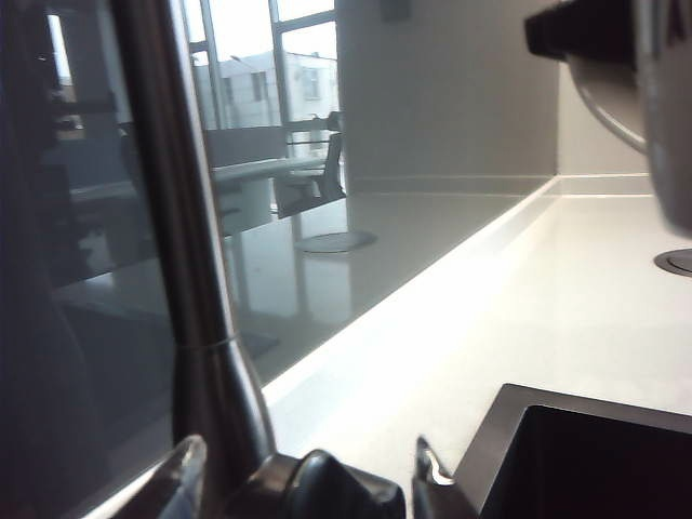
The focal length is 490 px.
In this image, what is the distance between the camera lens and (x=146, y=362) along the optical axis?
257 mm

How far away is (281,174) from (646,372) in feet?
1.127

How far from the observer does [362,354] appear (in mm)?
426

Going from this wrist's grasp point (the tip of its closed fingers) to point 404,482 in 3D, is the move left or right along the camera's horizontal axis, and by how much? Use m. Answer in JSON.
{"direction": "right", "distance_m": 0.041}

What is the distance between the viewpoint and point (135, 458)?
255 millimetres

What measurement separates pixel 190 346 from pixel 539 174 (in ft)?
3.533

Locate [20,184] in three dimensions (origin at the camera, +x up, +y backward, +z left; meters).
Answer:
(0.031, -0.200, 0.136)

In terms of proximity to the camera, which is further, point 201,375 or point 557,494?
point 557,494

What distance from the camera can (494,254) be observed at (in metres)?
0.777

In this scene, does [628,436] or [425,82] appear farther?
[425,82]

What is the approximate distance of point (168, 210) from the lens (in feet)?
0.573

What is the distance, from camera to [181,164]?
0.560 feet

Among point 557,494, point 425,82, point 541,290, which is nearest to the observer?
point 557,494

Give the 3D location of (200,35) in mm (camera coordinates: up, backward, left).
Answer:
(130, -285, 89)

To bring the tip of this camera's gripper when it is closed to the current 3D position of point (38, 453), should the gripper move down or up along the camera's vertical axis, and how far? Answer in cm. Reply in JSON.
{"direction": "down", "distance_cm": 4.5}

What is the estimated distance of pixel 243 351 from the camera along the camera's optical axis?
200 mm

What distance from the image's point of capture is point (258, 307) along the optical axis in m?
0.339

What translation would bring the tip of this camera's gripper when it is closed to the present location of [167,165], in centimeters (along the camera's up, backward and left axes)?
(7.1, -7.6, 5.6)

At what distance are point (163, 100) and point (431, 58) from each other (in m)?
0.479

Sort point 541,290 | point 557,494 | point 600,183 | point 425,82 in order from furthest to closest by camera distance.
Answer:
point 600,183, point 541,290, point 425,82, point 557,494

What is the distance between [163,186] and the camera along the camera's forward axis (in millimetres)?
173

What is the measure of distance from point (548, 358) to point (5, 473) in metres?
0.411

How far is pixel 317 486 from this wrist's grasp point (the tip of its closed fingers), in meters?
0.059

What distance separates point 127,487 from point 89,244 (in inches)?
4.84

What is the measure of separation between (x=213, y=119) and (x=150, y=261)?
9.6 centimetres

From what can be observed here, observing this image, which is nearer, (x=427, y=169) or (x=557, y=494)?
(x=557, y=494)

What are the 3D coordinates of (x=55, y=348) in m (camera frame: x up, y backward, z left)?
(-0.039, -0.216, 0.131)
